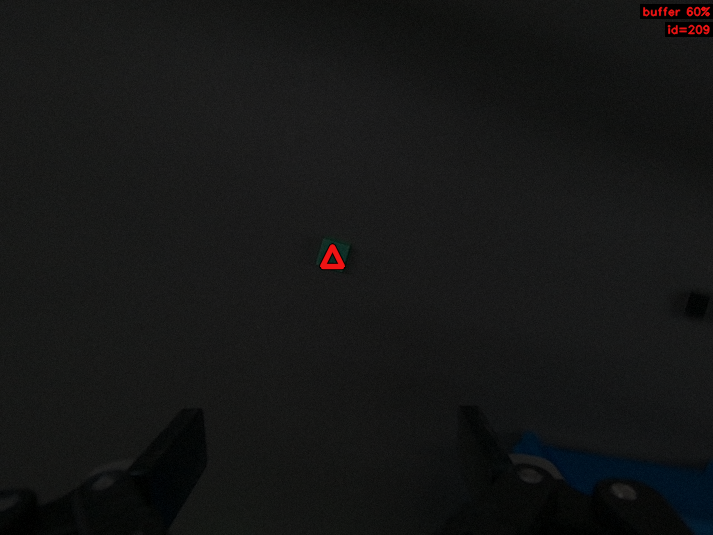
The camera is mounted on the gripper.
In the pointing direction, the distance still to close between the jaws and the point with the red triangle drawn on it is 41.3 centimeters.
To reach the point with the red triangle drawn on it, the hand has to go left.
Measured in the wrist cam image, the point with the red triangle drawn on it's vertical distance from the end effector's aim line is 4.8 centimeters up.
